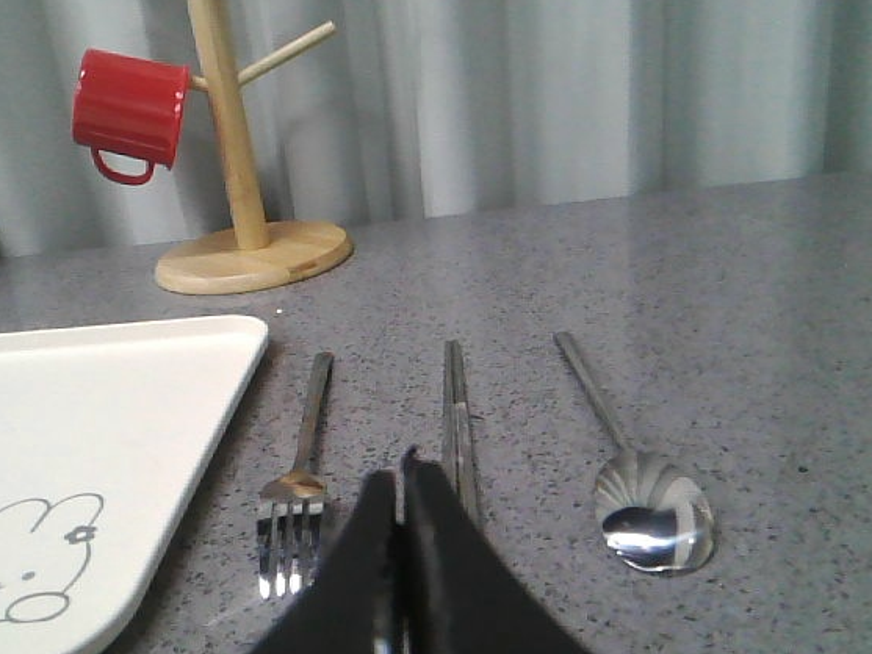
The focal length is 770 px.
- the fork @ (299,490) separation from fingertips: 16.5 cm
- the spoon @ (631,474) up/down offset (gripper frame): 8.6 cm down
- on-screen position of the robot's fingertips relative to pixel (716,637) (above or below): Above
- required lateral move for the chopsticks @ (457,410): Right
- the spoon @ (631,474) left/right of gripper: Right
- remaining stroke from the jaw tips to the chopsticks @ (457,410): 21.0 cm
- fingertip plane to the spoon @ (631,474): 15.1 cm
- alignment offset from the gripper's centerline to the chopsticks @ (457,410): 2.5 cm to the right and 9.1 cm down
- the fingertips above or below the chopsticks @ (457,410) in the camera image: Below
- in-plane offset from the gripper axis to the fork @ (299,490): 3.7 cm to the left and 8.5 cm down
